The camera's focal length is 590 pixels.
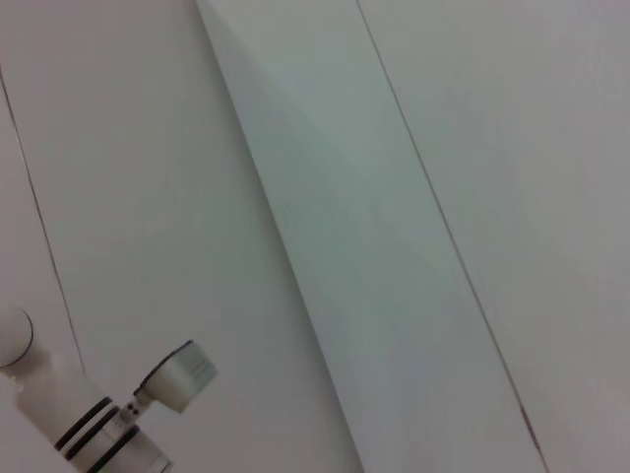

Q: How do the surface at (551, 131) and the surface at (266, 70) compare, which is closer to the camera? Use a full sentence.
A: For the surface at (551, 131) versus the surface at (266, 70), closer to the camera is the surface at (551, 131).
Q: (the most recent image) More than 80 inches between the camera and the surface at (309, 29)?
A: No.
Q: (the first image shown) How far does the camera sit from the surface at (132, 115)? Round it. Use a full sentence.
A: The estimated depth of the surface at (132, 115) from the camera is 38 inches.
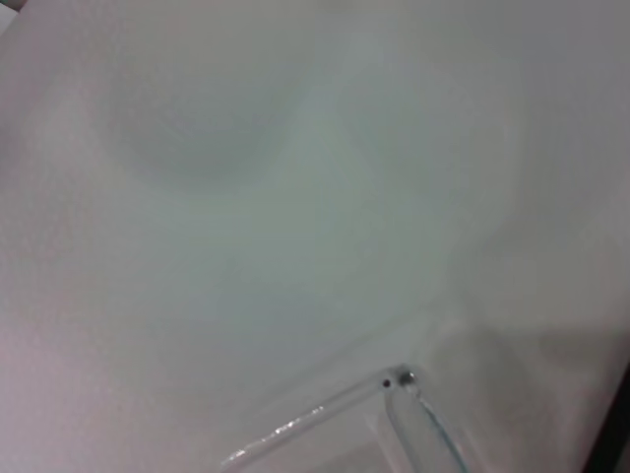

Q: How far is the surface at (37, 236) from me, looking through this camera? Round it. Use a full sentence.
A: The z-distance from the camera to the surface at (37, 236) is 9 inches.
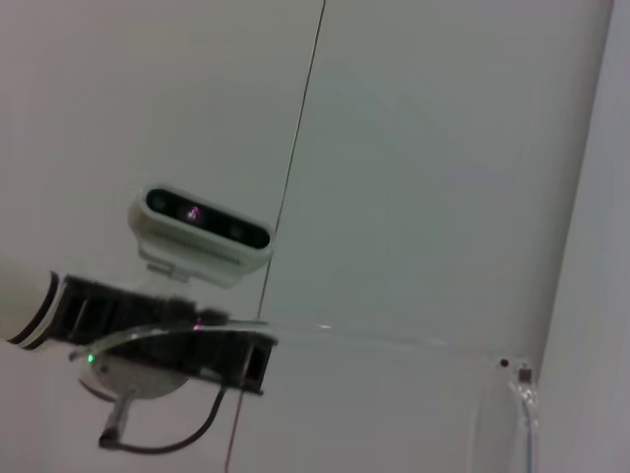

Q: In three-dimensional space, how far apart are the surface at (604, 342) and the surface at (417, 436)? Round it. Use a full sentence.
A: From the surface at (604, 342) to the surface at (417, 436) it is 9 inches.
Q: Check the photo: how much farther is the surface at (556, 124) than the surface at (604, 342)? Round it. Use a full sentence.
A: Depth-wise, the surface at (556, 124) exceeds the surface at (604, 342) by 5 inches.
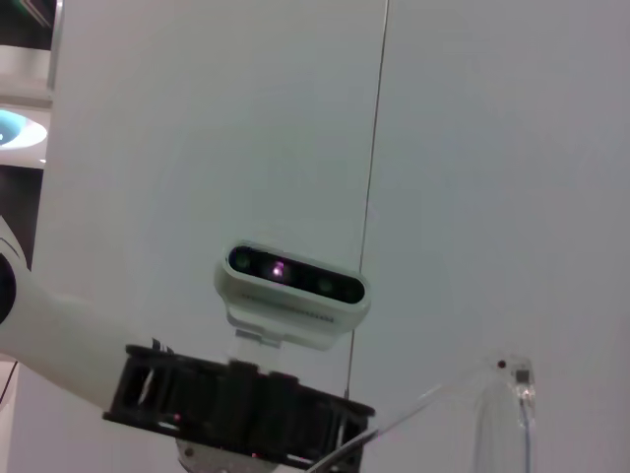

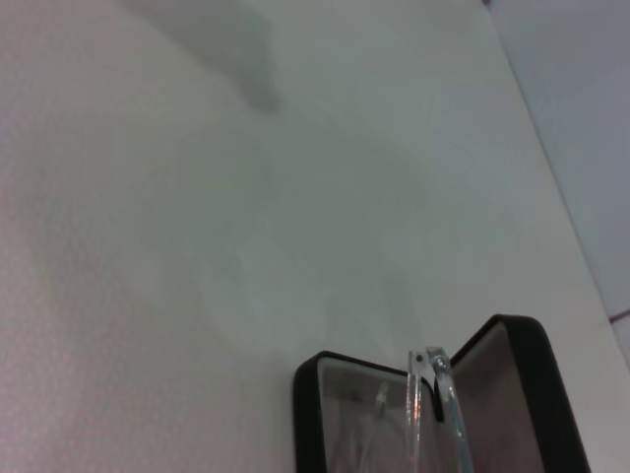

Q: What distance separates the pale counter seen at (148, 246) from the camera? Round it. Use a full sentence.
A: The pale counter seen at (148, 246) is at a depth of 9 inches.
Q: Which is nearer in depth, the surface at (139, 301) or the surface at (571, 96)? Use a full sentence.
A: The surface at (139, 301) and the surface at (571, 96) differ in depth, and the closer of them is the surface at (139, 301).
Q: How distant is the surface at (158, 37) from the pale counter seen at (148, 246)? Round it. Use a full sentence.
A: The pale counter seen at (148, 246) and the surface at (158, 37) are 5 inches apart.
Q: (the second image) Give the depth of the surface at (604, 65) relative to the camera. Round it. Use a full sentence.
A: Measured from the camera, the surface at (604, 65) is 10 inches away.
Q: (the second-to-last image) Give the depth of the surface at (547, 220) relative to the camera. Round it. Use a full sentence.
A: The surface at (547, 220) lies at roughly 30 inches from the camera.
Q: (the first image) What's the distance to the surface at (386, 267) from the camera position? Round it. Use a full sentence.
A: From the lens, the surface at (386, 267) is about 32 inches away.
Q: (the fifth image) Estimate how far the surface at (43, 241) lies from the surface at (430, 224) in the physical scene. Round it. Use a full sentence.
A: Taking depth into account, the surface at (430, 224) and the surface at (43, 241) are 9 inches apart.
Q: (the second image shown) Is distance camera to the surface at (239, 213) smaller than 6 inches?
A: No.
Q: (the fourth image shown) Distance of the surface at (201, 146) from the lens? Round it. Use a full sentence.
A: The surface at (201, 146) has a depth from the camera of 30 inches.
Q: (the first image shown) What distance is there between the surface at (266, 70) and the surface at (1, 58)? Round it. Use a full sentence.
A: The 3D distance between the surface at (266, 70) and the surface at (1, 58) comes to 17 inches.
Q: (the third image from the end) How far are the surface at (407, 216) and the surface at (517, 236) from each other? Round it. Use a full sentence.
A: A straight line from the surface at (407, 216) to the surface at (517, 236) would be 6 inches long.
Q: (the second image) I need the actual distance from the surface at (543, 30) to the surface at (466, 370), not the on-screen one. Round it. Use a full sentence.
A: The surface at (543, 30) and the surface at (466, 370) are 6 inches apart.
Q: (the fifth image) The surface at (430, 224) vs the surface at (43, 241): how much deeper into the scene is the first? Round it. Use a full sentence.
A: The camera's distance to the surface at (430, 224) is greater than its distance to the surface at (43, 241) by 7 inches.
